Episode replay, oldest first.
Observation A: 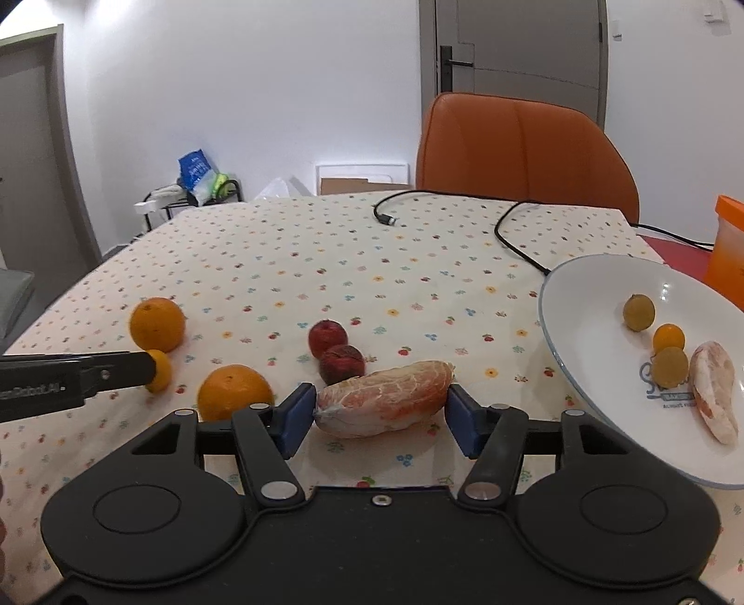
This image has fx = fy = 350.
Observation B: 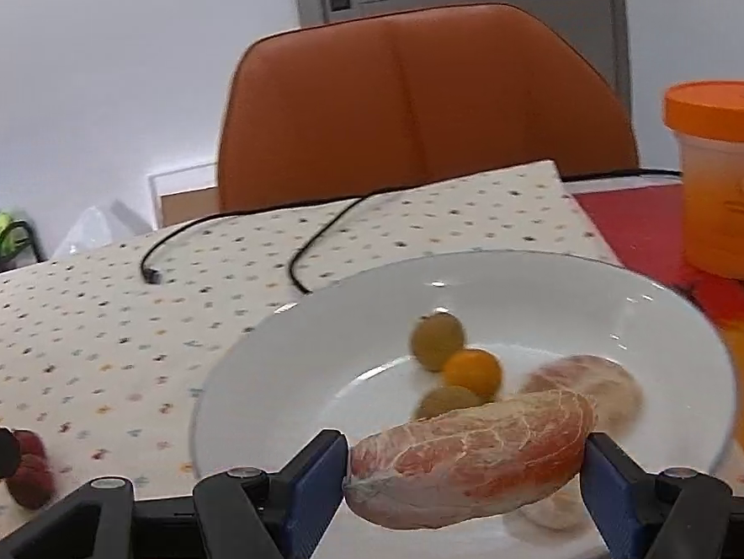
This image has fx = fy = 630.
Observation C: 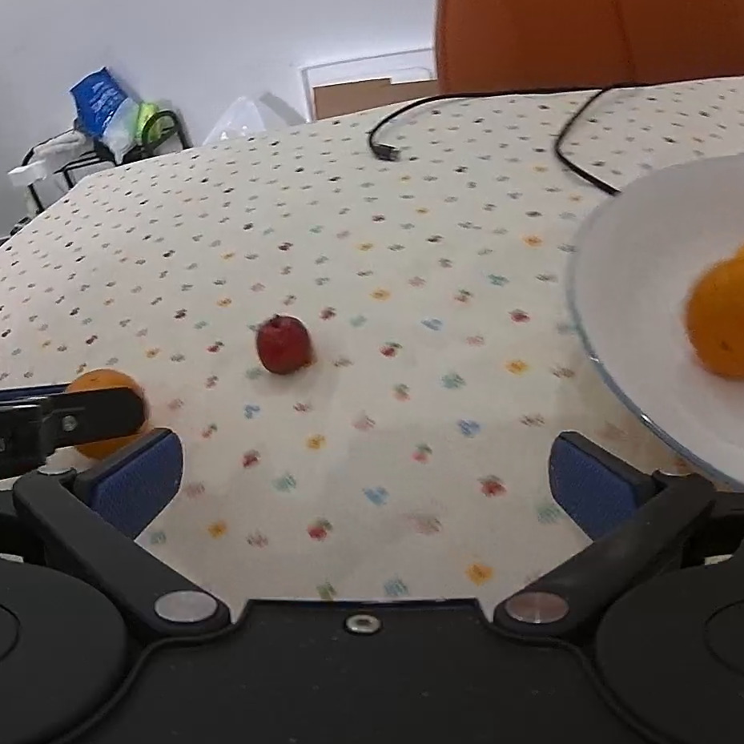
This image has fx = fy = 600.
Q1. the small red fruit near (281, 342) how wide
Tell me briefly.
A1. roughly 0.9 in

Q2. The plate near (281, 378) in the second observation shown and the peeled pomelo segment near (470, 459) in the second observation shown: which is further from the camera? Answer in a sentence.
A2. The plate, it's more distant.

